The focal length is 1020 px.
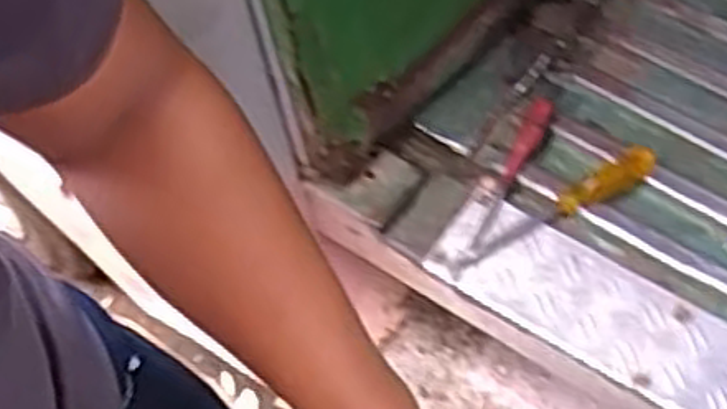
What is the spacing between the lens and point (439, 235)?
96.5 cm

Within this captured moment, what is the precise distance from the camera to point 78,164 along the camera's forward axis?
0.461 metres

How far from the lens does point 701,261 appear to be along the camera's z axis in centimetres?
90.8

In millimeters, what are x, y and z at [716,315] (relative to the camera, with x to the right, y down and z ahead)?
(313, 100, 877)

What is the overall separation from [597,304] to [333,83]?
0.304m

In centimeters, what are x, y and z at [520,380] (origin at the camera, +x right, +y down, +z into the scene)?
(16.8, 18.8, 108.3)

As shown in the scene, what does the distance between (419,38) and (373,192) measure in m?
0.152

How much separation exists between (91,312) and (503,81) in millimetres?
568

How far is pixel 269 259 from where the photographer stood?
467 millimetres

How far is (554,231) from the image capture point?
36.98 inches

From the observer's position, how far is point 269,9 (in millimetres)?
801

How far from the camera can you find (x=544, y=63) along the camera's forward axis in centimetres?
104.6

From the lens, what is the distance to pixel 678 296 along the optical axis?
0.893m

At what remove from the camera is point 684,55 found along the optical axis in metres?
1.033

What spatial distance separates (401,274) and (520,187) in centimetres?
14.0

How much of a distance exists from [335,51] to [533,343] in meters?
0.314

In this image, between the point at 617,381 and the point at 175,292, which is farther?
the point at 617,381

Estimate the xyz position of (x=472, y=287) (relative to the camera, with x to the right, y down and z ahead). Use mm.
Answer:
(100, 76, 928)

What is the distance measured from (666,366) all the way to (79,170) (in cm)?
57.1
